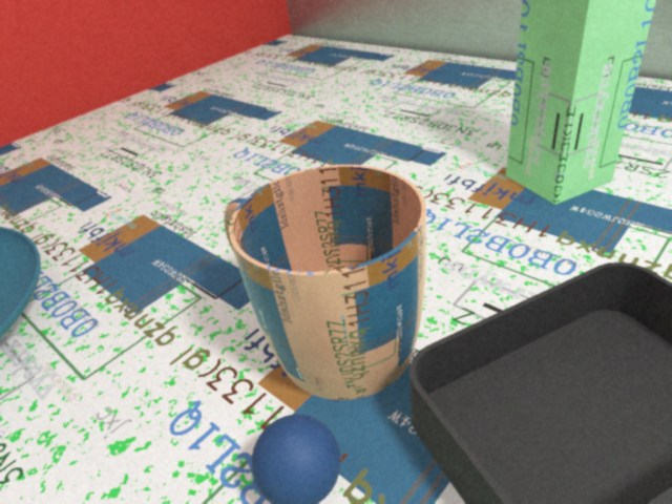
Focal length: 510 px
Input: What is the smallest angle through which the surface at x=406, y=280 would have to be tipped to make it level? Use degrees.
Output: ~89 deg
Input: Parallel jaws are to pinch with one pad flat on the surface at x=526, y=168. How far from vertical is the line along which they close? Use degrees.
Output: ~90 deg
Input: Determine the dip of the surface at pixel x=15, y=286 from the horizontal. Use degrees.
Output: ~21 deg
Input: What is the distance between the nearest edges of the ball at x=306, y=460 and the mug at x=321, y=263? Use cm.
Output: ~2.4 centimetres
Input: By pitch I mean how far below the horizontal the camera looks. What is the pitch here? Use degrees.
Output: ~37 deg
